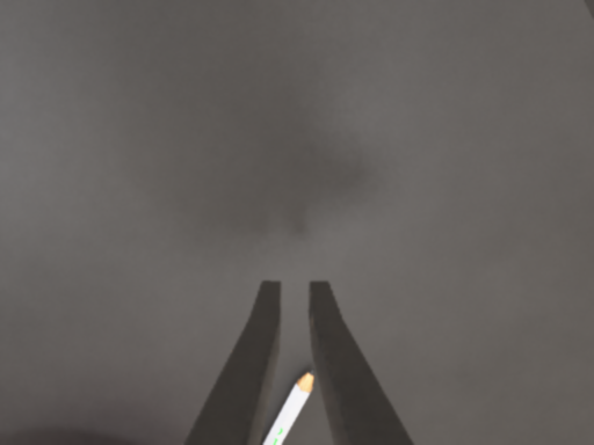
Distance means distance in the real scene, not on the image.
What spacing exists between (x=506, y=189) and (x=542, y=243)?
1.52 inches

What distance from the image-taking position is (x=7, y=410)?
0.635 feet

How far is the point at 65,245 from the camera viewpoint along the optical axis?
6.27 inches

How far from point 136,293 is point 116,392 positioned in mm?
67

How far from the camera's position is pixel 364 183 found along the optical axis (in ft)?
0.515

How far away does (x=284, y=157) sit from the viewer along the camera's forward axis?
0.150 metres

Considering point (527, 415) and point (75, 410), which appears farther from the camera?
point (527, 415)

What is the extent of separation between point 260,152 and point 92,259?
9.4 centimetres

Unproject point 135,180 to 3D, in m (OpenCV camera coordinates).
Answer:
(-0.070, -0.018, 0.150)

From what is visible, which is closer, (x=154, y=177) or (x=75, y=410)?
(x=154, y=177)

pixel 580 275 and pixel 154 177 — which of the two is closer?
pixel 154 177

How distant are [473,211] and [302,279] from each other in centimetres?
8.9

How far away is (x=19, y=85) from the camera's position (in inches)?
5.27

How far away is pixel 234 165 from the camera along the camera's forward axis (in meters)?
0.150

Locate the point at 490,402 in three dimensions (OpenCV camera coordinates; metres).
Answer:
(0.120, 0.112, 0.215)

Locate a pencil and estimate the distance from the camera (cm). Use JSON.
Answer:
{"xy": [290, 409], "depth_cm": 19.4}

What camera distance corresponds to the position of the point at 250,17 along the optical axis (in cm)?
13.0

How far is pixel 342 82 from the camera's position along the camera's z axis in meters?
0.141
